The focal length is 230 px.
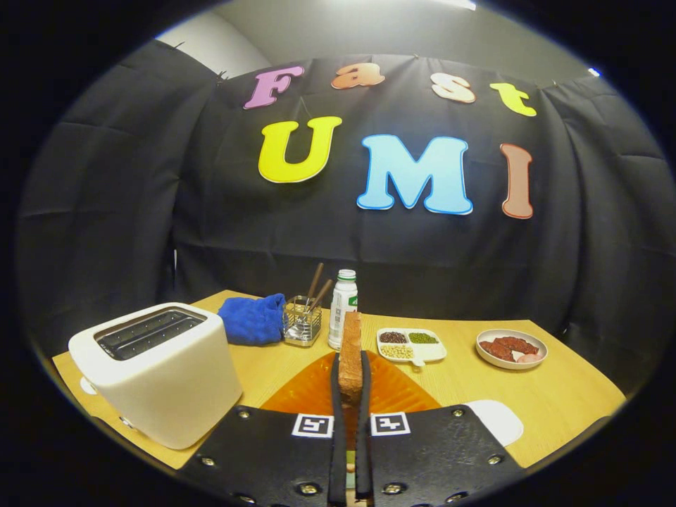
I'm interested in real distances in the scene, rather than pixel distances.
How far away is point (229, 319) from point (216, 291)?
0.477 m

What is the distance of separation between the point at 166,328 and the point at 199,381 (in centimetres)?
8.3

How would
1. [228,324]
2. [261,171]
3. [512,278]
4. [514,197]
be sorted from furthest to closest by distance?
[261,171] → [512,278] → [514,197] → [228,324]

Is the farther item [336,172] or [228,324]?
[336,172]

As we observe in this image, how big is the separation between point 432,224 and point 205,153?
1.019 meters

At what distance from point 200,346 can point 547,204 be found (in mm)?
1061

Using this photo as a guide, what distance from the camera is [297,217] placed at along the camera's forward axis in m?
0.762

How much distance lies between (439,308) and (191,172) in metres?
1.216

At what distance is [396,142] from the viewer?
2.216 feet

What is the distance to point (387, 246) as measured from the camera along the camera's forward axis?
699 mm

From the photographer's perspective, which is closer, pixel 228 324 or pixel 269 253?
pixel 228 324

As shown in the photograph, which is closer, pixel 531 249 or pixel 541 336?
pixel 541 336

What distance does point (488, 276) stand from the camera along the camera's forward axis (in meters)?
0.658

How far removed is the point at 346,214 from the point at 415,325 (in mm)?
448

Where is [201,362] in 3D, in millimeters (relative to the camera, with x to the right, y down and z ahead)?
(-159, 138, 200)

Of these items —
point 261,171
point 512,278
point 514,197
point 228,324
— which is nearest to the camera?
point 228,324

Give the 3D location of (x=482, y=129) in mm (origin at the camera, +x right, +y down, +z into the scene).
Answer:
(511, -534, 602)

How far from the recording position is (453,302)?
2.243 feet

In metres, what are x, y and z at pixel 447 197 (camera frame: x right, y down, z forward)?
(0.335, -0.203, 0.640)

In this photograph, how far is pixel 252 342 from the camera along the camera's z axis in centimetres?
45.2

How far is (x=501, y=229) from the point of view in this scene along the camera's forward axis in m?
0.629

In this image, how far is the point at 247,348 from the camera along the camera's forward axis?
0.449m

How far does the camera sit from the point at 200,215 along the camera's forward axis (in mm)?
849
